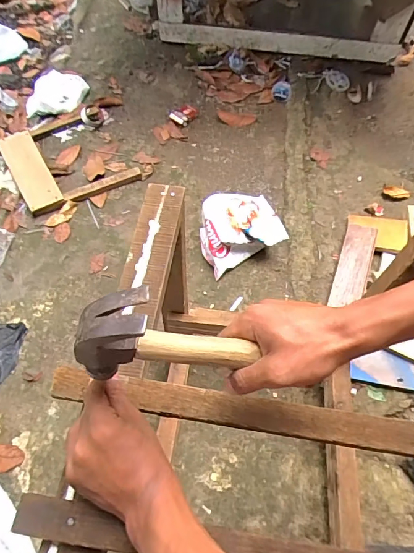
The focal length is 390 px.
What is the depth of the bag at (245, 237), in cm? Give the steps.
Endpoints: (202, 254), (274, 211)
Physical size: about 23.7 cm
Size in pixels = sqrt((274 - 202)^2 + (254 - 211)^2) = 84 px
Distance from the camera = focal length * physical size / size in pixels = 390 * 23.7 / 84 = 110.0 cm
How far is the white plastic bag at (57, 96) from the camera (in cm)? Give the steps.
Endpoints: (30, 96), (86, 96)
Physical size: about 19.7 cm
Size in pixels = 86 - 30 = 56 px
Distance from the camera = focal length * physical size / size in pixels = 390 * 19.7 / 56 = 137.2 cm
